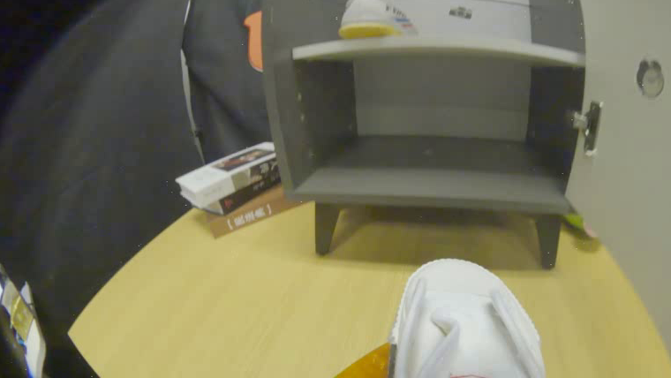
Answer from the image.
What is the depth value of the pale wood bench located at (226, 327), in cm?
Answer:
About 30.2 centimetres.
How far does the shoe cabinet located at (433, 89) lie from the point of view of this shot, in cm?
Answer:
About 50.7 centimetres.
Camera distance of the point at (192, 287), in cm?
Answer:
About 38.8 centimetres.
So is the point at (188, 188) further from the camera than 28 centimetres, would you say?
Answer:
Yes.
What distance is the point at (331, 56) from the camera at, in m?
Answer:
About 0.363 metres.
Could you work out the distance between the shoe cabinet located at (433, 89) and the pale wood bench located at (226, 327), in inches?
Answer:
About 22.4 inches.
